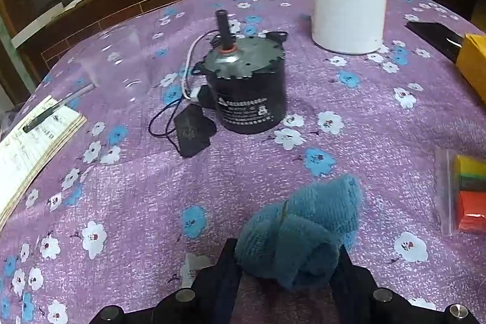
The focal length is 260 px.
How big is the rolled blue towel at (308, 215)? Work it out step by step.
Physical size ≈ 5.0 cm
Endpoints: (271, 279), (330, 179)
Size in pixels = √((330 − 271)² + (279 − 179)²) = 116 px
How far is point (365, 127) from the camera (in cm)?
18.4
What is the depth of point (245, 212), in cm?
15.0
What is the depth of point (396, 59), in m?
0.249
